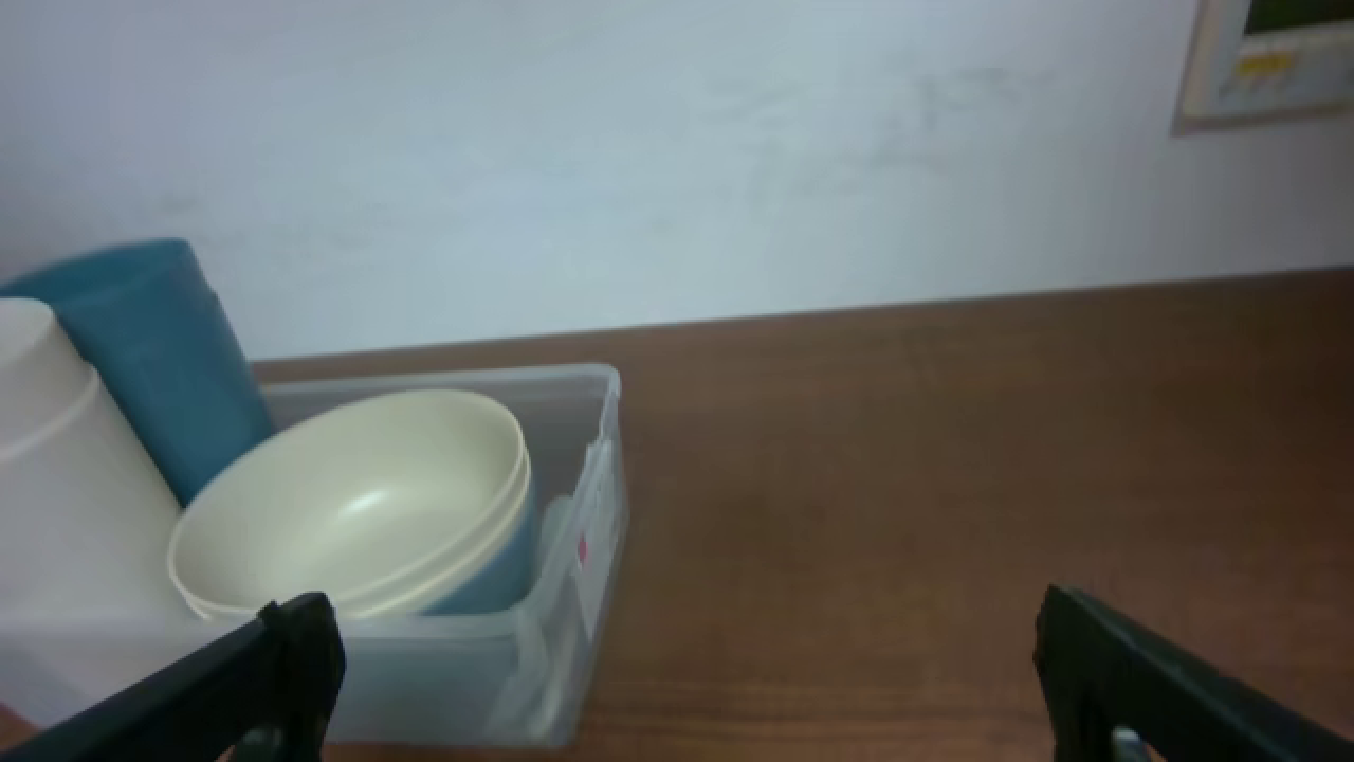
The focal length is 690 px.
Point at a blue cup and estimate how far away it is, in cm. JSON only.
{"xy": [130, 295], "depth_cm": 31.9}
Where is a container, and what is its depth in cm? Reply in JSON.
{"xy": [462, 680], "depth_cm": 27.2}
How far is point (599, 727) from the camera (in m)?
0.312
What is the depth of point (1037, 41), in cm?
51.3
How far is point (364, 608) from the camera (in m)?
0.277
